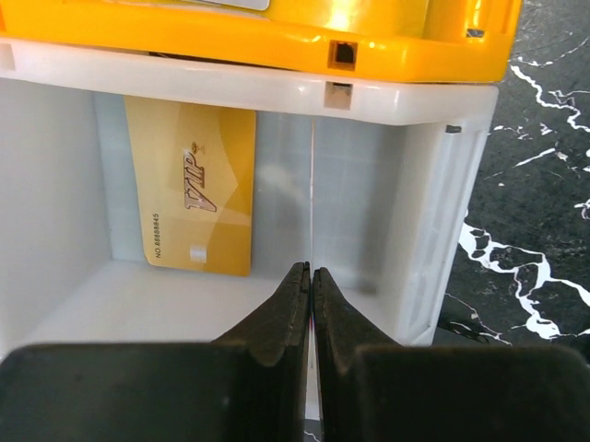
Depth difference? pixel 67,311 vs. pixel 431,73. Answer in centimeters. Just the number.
7.8
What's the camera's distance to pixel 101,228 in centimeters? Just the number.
20.7
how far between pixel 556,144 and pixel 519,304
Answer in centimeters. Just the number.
8.6
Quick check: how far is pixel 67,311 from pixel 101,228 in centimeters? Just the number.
4.5
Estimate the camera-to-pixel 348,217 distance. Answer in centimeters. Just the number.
19.5
